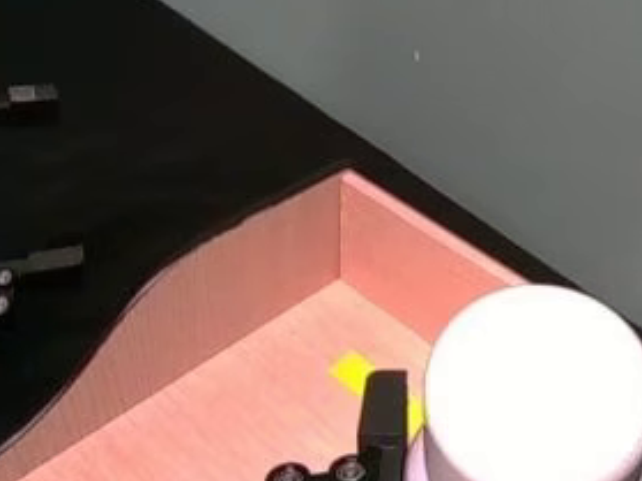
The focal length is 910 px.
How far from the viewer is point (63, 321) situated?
491 millimetres

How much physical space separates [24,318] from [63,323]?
0.065ft

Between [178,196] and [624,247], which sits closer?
[624,247]

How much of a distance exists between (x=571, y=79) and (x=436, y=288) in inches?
7.02

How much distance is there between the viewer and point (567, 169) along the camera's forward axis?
0.489 meters

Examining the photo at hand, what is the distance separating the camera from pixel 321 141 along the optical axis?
616 mm

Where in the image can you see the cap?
(539,408)

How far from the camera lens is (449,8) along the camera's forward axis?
50.9 centimetres

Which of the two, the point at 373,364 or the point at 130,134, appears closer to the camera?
the point at 373,364

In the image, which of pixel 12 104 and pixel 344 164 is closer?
pixel 344 164

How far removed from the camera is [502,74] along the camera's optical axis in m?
0.497

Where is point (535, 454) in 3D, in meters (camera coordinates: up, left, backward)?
(-0.029, -0.029, -0.126)

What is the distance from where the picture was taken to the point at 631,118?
437mm

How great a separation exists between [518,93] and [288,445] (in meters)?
0.255

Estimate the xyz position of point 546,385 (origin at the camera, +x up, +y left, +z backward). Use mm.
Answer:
(-21, -33, -133)

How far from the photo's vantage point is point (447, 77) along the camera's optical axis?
53.4cm

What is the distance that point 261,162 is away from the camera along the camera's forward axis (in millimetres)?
600

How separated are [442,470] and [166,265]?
0.199 m
